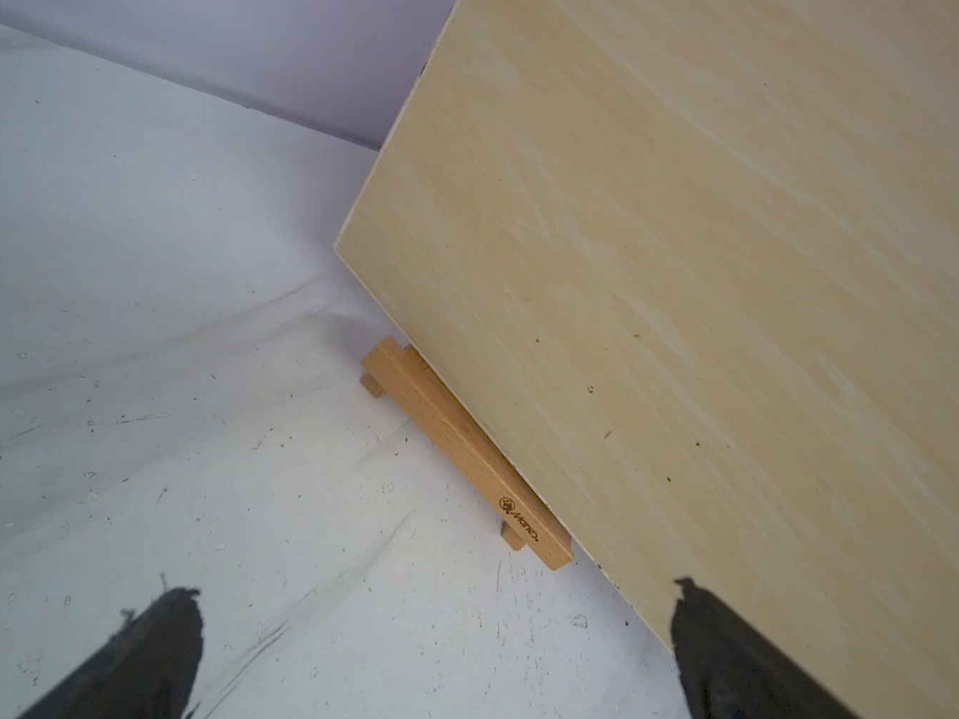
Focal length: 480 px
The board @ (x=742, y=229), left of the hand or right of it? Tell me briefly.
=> Hmm, right.
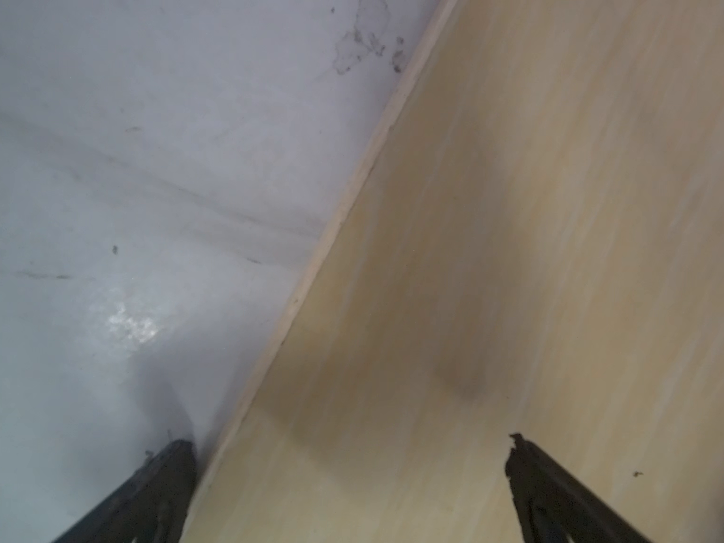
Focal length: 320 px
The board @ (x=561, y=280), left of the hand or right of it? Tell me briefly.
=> Hmm, right.
